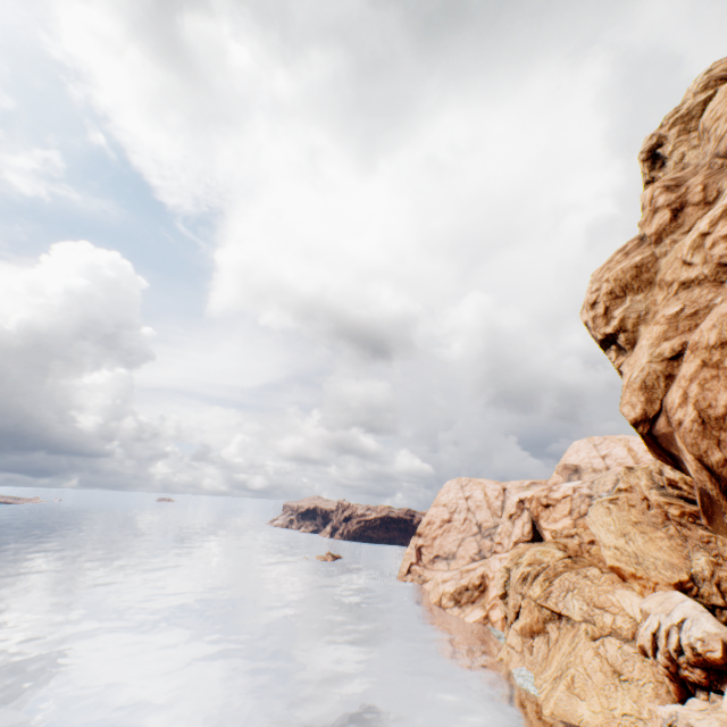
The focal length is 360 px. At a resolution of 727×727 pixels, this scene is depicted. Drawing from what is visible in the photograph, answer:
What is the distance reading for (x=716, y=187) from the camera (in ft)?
29.1

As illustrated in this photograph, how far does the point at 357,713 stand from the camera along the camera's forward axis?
38812mm

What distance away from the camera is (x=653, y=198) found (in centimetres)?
1066

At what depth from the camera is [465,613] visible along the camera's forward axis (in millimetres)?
71375

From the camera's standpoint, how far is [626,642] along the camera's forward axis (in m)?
44.2

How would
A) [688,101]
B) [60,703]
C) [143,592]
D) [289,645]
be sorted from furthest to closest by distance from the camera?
[143,592] → [289,645] → [60,703] → [688,101]

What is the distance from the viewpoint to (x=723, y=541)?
36.9m

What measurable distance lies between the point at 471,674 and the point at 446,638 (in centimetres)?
1189

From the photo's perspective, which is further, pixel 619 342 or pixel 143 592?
pixel 143 592

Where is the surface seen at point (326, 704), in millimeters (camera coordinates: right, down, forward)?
(-4072, 37651, 40094)

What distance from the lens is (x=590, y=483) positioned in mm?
75125

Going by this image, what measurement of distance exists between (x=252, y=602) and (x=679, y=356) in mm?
84365

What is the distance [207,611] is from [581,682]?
58503 millimetres

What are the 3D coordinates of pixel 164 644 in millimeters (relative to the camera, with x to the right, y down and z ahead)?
(-28313, 39929, 51625)

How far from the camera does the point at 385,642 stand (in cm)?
5719

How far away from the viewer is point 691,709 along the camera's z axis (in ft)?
103

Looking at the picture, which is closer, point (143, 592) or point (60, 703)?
point (60, 703)

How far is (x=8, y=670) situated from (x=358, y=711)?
41.1m

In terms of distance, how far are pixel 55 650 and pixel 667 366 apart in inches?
2855

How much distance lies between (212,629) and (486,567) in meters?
53.9

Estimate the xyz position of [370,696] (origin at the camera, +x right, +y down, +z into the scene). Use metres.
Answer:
(0.86, 38.61, 42.09)

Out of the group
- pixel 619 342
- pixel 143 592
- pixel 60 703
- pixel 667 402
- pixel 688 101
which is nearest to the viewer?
pixel 667 402

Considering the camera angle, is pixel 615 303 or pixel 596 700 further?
pixel 596 700
